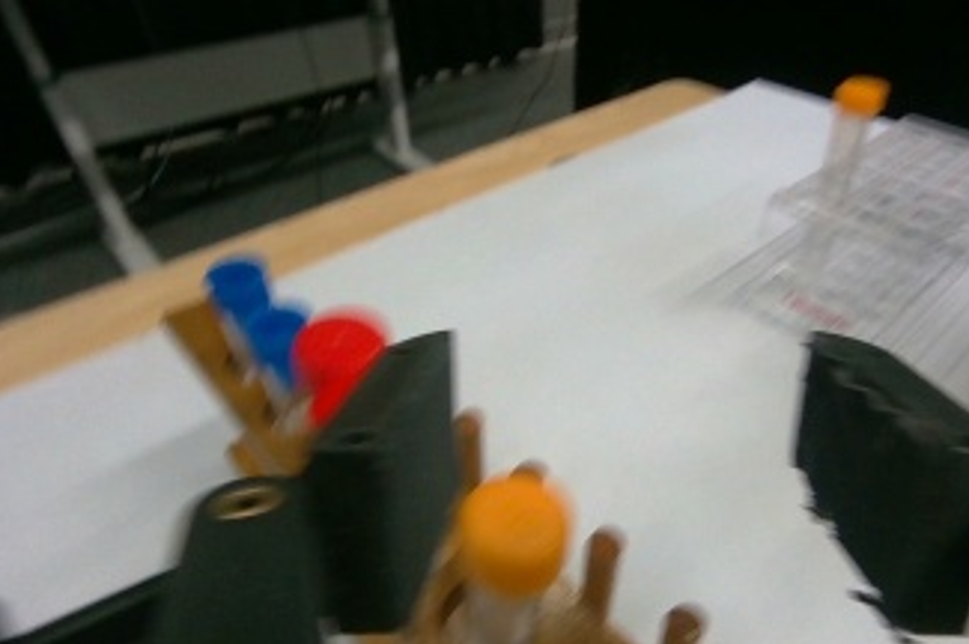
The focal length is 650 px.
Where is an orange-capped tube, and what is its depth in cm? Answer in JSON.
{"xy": [514, 514], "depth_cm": 11.9}
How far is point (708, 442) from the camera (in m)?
0.300
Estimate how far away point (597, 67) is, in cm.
153.9
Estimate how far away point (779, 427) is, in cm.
30.8
